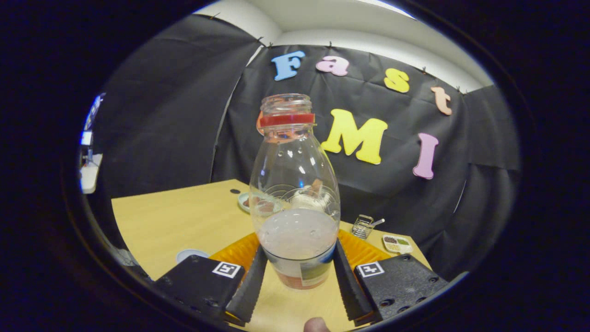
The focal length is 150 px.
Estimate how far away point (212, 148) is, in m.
1.029
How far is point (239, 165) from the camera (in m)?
1.013
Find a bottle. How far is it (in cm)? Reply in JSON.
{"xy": [293, 198], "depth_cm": 8.6}
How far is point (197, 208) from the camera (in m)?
0.514
